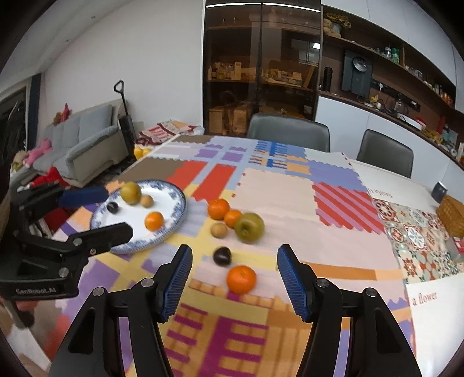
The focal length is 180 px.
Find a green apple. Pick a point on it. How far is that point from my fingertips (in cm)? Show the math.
Where the fingertips would meet: pixel (236, 249), depth ≈ 12.9 cm
Green apple: pixel (249, 227), depth ≈ 27.1 cm
Ahead = object depth - fingertip depth = 27.1 - 12.9 = 14.2 cm
Right of the fingertips ≈ 2.2 cm
Down from the fingertips ≈ 0.5 cm
Straight-line distance = √(ahead² + right² + down²) = √(14.2² + 2.2² + 0.5²) = 14.4 cm
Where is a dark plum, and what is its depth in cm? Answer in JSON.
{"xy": [112, 207], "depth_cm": 31.4}
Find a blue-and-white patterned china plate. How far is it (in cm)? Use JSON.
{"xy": [177, 203], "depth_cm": 35.2}
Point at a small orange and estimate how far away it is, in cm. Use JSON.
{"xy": [154, 221], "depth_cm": 28.6}
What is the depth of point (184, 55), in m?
1.234
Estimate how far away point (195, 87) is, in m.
1.429
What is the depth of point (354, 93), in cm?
106.8
